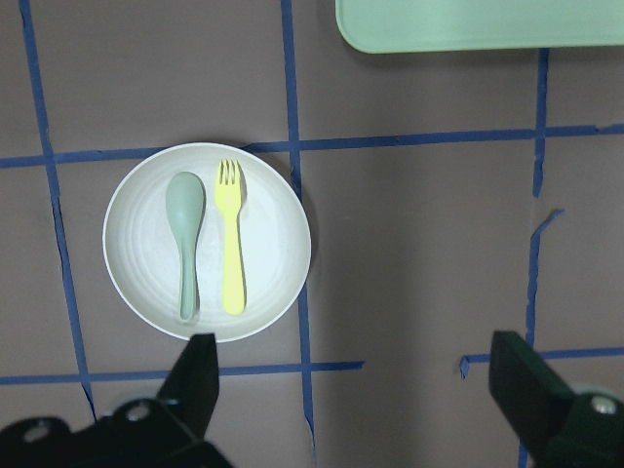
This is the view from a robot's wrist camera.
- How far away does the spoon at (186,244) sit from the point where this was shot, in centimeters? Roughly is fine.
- 45 centimeters
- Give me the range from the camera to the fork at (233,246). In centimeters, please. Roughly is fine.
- 45 centimeters
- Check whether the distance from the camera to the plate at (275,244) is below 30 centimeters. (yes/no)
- no
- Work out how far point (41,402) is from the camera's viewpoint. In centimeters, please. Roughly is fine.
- 51 centimeters
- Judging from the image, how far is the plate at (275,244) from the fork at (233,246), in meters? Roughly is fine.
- 0.04 meters
